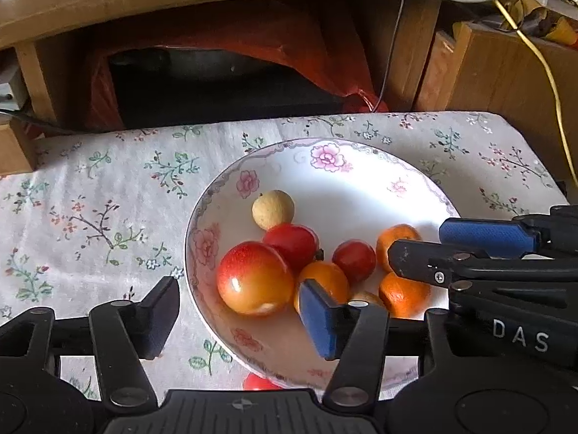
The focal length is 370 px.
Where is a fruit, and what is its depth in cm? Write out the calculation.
Pixel: (255, 281)
Endpoints: (232, 248), (274, 311)
Size in the image = √((274 - 232)² + (311 - 248)²) = 76 px
Actual size ≈ 4.1 cm
Depth = focal length × actual size / size in the image = 370 × 4.1 / 76 = 20.0 cm
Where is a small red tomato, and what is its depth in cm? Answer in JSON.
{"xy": [355, 256], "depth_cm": 21.2}
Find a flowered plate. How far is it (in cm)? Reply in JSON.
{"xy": [349, 189], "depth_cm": 27.0}
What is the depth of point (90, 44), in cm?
34.6
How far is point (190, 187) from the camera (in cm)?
29.2
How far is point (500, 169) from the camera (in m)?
0.288
